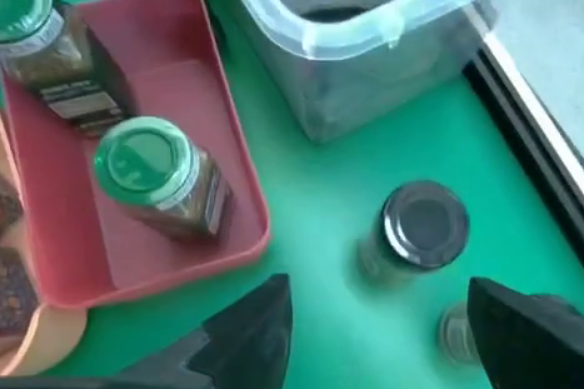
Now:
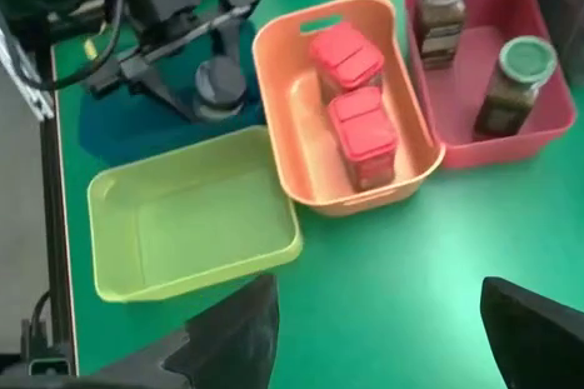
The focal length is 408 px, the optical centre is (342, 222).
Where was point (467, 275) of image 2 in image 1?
out of view
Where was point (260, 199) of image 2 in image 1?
out of view
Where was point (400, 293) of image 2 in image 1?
out of view
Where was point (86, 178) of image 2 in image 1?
out of view
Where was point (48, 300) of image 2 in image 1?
out of view
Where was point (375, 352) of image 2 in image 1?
out of view
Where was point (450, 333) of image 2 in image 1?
out of view
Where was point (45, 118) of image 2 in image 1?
out of view
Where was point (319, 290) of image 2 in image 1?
out of view
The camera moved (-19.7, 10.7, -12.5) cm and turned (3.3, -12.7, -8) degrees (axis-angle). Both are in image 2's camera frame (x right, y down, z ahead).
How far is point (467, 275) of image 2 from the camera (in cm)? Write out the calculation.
In image 1: out of view, so can't triangulate
Estimated depth ≈ 39.2 cm
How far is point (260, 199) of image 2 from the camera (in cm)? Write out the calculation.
In image 1: out of view, so can't triangulate
Estimated depth ≈ 43.3 cm
